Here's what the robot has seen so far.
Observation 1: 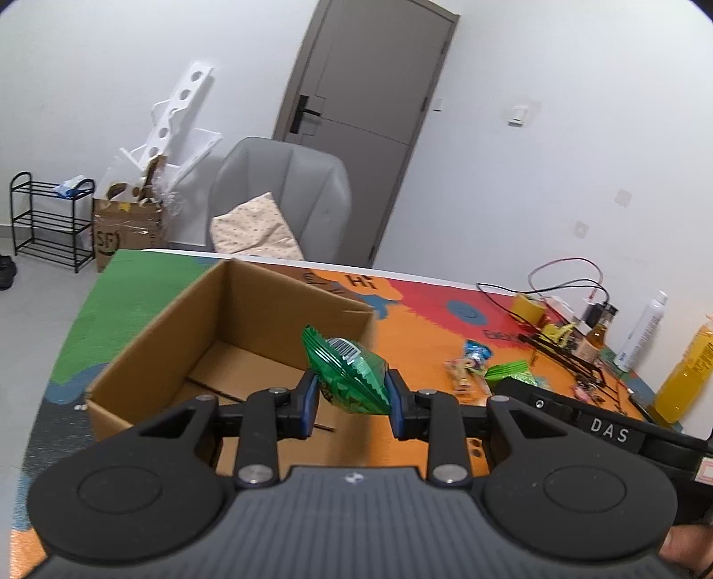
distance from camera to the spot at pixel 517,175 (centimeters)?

About 123.4 centimetres

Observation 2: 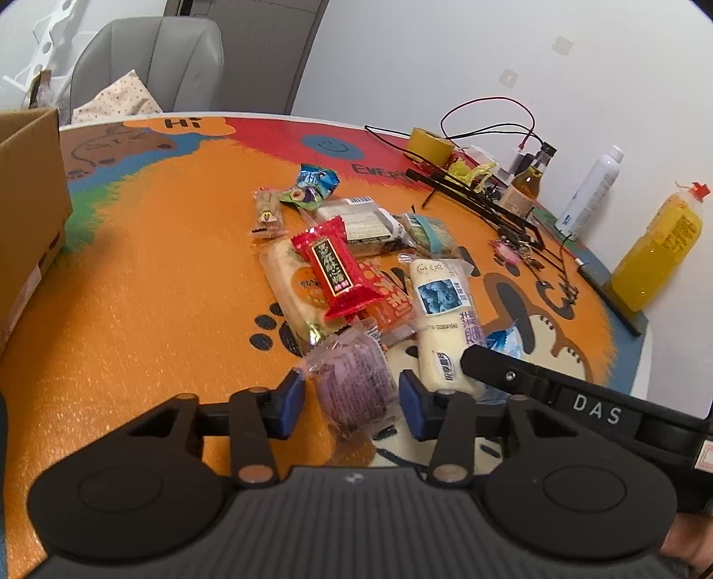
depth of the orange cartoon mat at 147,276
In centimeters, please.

About 18.7 centimetres

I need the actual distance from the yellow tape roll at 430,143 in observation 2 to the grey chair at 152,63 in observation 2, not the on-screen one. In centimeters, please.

About 87.4 centimetres

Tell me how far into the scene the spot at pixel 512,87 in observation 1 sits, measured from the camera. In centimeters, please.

About 122.4 centimetres

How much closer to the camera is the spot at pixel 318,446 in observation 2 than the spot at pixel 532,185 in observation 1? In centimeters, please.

100.5 centimetres

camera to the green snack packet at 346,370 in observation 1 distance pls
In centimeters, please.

About 13.4 centimetres

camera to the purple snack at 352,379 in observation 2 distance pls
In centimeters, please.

About 14.8 centimetres

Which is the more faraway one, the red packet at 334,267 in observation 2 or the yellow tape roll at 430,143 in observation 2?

The yellow tape roll

